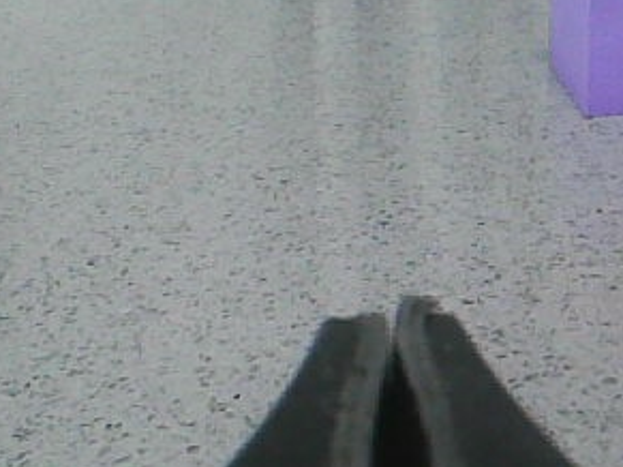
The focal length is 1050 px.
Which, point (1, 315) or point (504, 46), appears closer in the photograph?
point (1, 315)

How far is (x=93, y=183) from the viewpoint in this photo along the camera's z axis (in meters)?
0.381

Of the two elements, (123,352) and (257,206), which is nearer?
(123,352)

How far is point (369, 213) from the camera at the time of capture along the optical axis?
1.120 feet

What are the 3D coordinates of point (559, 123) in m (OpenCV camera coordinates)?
(0.094, -0.042, 0.391)

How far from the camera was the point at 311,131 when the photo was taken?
40.5 centimetres

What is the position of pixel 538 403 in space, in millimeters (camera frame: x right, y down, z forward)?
(53, 40, 248)

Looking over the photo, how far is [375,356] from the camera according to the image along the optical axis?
0.109m

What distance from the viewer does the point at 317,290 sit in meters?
0.302

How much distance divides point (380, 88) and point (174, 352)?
19.4cm

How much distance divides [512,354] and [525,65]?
217 mm

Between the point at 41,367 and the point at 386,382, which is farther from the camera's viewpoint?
the point at 41,367

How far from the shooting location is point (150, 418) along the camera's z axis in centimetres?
25.9

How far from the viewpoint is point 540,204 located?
0.334 meters

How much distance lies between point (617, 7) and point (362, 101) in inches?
4.38

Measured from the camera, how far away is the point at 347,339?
112 mm

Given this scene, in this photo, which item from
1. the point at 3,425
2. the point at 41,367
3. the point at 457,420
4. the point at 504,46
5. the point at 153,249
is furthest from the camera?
the point at 504,46

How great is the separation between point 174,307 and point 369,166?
10.3 centimetres

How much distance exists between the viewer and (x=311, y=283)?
306mm

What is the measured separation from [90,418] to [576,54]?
9.25 inches

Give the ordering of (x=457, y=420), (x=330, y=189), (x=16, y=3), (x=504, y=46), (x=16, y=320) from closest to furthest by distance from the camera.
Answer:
(x=457, y=420) → (x=16, y=320) → (x=330, y=189) → (x=504, y=46) → (x=16, y=3)

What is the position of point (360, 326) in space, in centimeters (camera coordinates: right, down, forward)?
(0.5, 1.0, 11.4)

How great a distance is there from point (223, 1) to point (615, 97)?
0.870 feet
